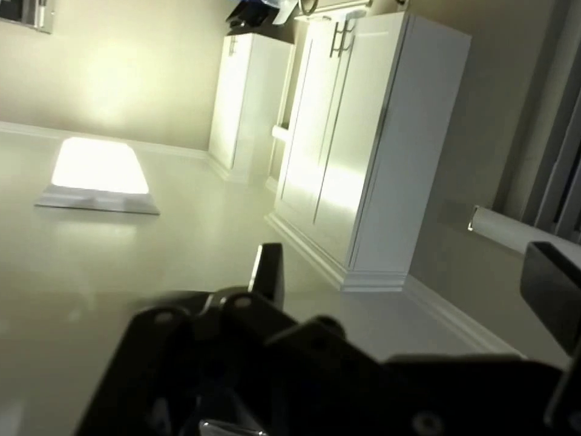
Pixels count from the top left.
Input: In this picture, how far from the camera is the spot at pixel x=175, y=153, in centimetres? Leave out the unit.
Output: 445.6
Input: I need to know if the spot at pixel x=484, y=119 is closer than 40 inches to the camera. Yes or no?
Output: no
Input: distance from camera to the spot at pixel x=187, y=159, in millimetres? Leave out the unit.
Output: 4449
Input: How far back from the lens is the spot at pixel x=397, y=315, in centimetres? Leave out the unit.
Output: 196.7
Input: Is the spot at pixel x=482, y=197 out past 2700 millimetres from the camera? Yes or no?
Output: no
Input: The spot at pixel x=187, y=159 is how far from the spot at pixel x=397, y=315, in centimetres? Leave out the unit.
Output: 306.6
